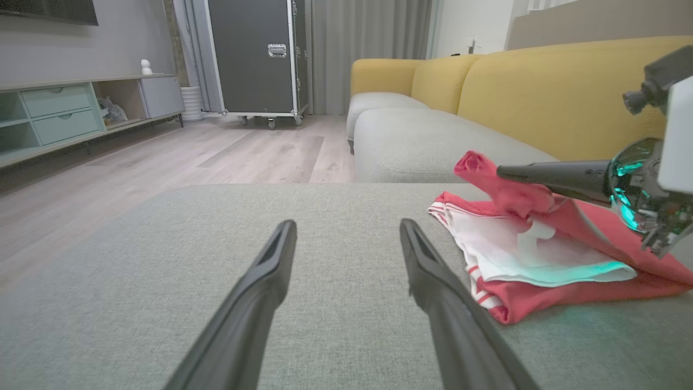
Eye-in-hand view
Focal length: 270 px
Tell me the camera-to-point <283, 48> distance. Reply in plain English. From where the picture was taken, point <283, 48> is about 2.27 m away.
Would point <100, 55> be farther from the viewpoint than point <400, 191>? yes
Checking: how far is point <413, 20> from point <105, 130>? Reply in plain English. From point <413, 20> to point <105, 130> it is 3.31 m.
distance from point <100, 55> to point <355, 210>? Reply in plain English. A straight line from point <100, 55> to point <355, 210> would be 2.86 m long.
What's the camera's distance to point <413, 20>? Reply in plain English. Relative to the camera, point <413, 20> sits at a depth of 3.13 m.
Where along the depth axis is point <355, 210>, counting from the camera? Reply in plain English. The distance between the lens and point <355, 210> is 0.35 m.
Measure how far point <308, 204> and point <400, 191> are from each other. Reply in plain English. The actual distance between point <308, 204> and point <400, 191> is close to 0.15 m.
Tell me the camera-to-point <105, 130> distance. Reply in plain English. The distance between the lens and point <105, 130> is 1.73 m.
